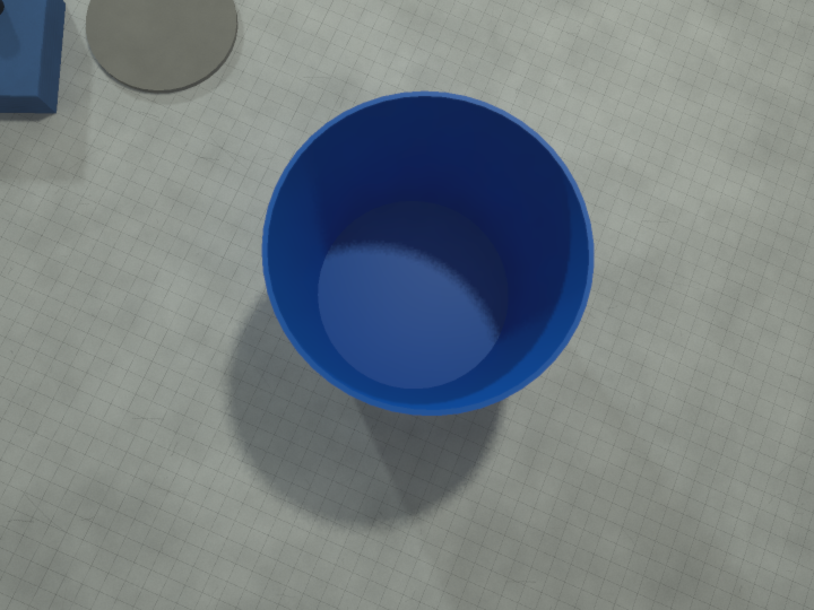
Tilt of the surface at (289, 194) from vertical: 3°
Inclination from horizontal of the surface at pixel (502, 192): 84°
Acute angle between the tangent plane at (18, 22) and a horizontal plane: 0°
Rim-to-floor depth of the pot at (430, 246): 5 in
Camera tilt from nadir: 9°
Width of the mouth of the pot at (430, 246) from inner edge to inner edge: 6 in
